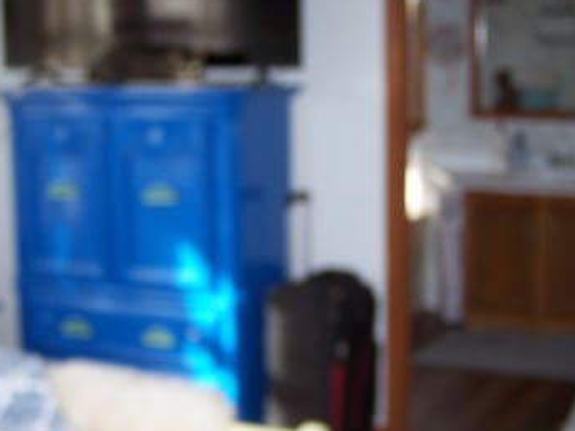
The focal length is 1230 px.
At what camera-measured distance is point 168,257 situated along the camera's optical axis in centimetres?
438

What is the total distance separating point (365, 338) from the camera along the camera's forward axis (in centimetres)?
438

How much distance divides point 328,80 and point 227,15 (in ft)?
1.47

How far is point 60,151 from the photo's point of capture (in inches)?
179

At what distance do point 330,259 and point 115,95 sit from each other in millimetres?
999

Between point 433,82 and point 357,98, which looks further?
point 433,82

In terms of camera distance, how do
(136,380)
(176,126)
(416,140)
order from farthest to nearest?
(416,140) > (176,126) > (136,380)

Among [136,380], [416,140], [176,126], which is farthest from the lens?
[416,140]

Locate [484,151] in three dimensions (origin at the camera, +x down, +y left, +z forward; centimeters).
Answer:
(-34, -105, 663)

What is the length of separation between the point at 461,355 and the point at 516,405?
780mm

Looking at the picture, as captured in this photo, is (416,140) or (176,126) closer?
(176,126)

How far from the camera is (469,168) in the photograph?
659cm

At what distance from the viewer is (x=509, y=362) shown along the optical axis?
5.64 meters

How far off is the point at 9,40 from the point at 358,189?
1619 millimetres

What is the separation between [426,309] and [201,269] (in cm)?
263

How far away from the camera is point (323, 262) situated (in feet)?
15.2

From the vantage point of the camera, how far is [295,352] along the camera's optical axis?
13.8 feet

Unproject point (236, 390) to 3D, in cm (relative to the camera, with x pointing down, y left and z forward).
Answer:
(62, 18, 433)

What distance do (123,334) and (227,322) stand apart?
455 millimetres

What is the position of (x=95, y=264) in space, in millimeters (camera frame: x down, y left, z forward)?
(181, 710, 4537)

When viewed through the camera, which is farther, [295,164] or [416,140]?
[416,140]

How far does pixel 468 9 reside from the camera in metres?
6.59

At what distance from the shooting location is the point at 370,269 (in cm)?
455
